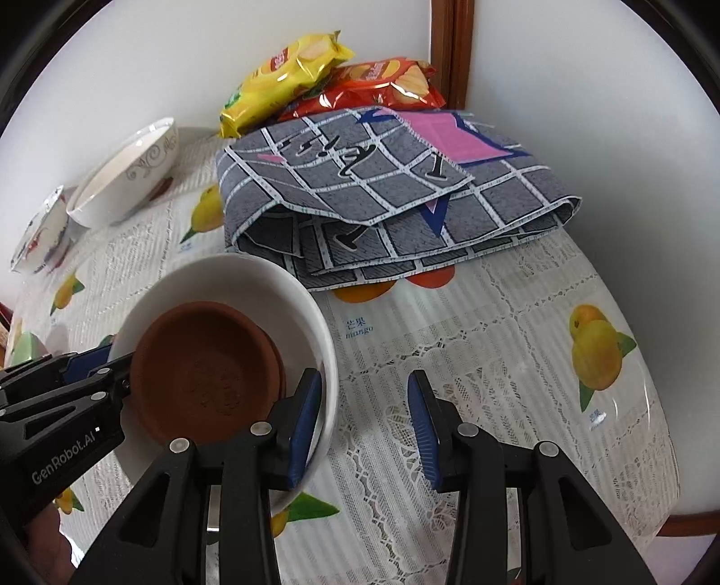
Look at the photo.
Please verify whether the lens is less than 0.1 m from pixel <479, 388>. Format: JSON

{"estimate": false}

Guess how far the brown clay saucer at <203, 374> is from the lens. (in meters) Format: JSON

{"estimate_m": 0.115}

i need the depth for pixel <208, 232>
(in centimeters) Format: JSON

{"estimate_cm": 21.1}

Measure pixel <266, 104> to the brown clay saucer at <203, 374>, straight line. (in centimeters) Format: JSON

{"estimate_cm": 29.8}

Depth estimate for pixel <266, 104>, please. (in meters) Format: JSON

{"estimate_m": 0.243}

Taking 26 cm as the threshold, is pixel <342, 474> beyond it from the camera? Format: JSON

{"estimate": false}

